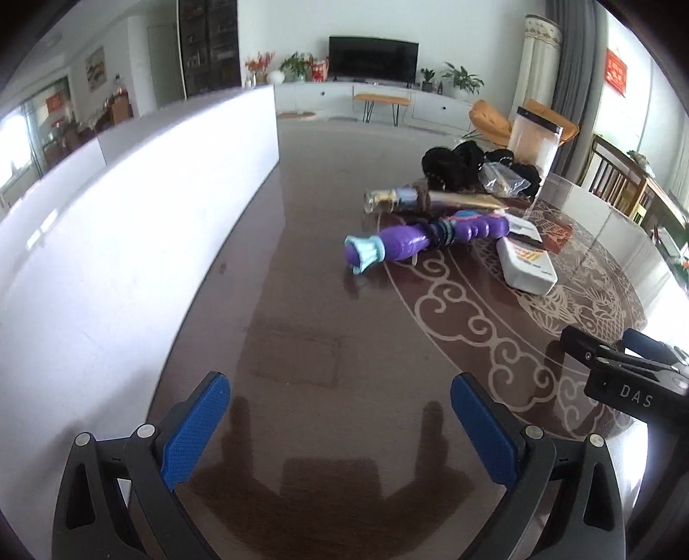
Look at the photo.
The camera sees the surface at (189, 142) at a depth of 4.5 in.
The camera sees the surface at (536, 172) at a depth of 10.2 in.
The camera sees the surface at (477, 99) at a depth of 71.2 in.
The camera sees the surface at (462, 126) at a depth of 79.2 in.
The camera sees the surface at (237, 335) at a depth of 5.5 in.
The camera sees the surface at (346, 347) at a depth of 5.4 in.
